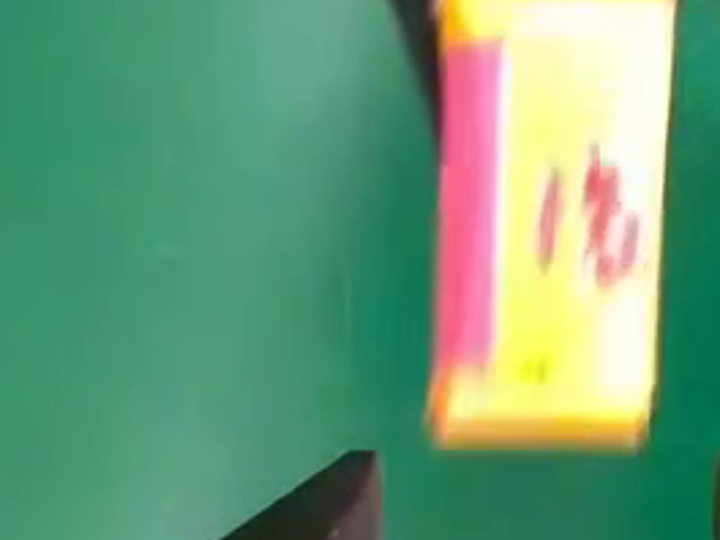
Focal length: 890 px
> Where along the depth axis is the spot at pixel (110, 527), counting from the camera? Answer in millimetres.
339 millimetres
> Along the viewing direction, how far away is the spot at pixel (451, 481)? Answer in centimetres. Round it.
35 centimetres
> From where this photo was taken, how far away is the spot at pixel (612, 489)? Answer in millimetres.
354 millimetres
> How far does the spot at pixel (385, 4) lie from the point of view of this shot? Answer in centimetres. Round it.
42 centimetres
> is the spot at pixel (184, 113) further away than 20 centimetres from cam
Yes
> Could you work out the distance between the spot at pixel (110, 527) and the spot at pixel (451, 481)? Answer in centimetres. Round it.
13 centimetres
